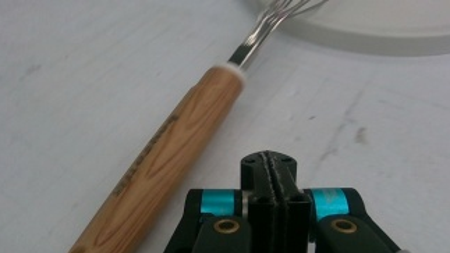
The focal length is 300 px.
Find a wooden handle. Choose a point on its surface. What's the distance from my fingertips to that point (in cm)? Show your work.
Where the fingertips would meet: pixel (258, 183), depth ≈ 11.2 cm
Wooden handle: pixel (120, 225), depth ≈ 11.1 cm
Ahead = object depth - fingertip depth = 11.1 - 11.2 = -0.1 cm
Right of the fingertips ≈ -5.1 cm
Down from the fingertips ≈ 1.6 cm
Straight-line distance = √(ahead² + right² + down²) = √((-0.1)² + (-5.1)² + 1.6²) = 5.3 cm
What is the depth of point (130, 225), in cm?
11.3
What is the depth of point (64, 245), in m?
0.12
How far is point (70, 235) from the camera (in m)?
0.12
